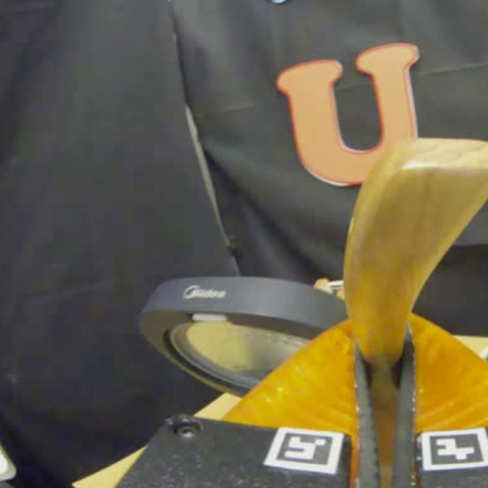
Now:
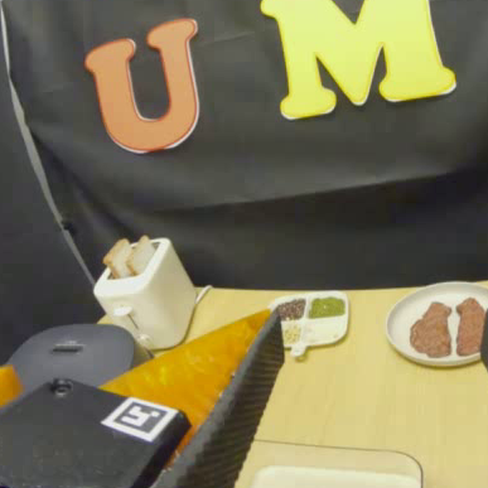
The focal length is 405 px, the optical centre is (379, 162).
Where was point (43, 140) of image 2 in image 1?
[218, 161]
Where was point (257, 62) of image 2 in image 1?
[485, 97]
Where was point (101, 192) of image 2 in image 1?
[286, 222]
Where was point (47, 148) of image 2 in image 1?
[222, 170]
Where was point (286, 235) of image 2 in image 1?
out of view
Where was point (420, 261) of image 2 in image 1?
out of view
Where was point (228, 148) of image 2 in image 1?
hidden
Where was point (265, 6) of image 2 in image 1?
out of view
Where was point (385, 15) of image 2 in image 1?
out of view
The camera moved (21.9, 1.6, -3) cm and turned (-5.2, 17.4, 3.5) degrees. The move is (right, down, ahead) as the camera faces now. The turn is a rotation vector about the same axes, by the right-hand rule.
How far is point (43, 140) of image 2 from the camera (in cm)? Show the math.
Match in image 1: (218, 161)
Lens distortion: too large to triangulate
Estimated depth ≈ 70.6 cm
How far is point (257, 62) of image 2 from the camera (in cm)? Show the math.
Match in image 1: (485, 97)
Lens distortion: too large to triangulate
Estimated depth ≈ 78.9 cm
